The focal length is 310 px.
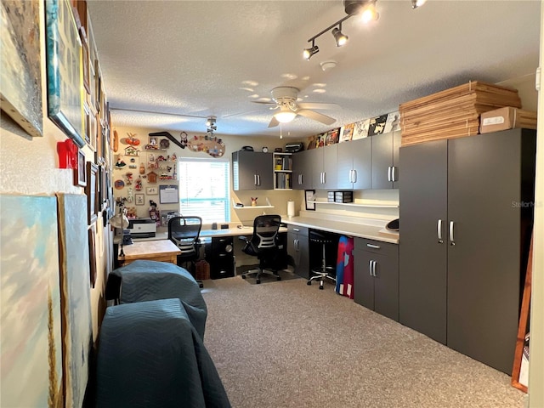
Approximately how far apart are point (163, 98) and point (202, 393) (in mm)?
2894

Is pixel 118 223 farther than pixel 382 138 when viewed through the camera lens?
No

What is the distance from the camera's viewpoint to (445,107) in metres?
2.87

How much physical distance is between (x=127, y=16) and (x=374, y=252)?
3208mm

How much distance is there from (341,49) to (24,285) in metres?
2.29

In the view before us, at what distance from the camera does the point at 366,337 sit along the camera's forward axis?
3066mm

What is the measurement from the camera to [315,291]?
175 inches

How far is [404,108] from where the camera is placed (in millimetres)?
3281

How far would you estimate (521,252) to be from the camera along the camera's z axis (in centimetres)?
238

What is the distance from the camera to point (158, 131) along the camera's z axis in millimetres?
5094

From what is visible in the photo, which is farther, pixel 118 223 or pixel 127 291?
pixel 118 223

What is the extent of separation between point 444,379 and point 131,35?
10.9 feet

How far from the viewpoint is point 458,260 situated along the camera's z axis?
278 cm

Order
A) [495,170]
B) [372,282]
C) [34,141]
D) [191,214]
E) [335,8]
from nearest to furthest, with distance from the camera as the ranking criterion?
[34,141], [335,8], [495,170], [372,282], [191,214]

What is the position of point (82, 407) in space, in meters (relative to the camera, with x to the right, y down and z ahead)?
(-0.66, 0.70, 1.08)

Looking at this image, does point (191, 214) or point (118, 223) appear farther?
point (191, 214)

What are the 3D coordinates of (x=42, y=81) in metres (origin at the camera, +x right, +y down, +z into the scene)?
(-0.50, -0.27, 0.69)

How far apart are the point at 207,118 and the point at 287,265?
2.99 metres

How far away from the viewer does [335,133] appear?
5129 mm

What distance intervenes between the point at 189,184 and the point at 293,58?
11.6ft

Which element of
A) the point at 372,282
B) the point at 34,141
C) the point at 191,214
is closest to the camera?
the point at 34,141

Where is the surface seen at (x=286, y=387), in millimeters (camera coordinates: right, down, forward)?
(105, 1372, 2336)

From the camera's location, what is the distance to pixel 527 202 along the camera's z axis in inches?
94.0
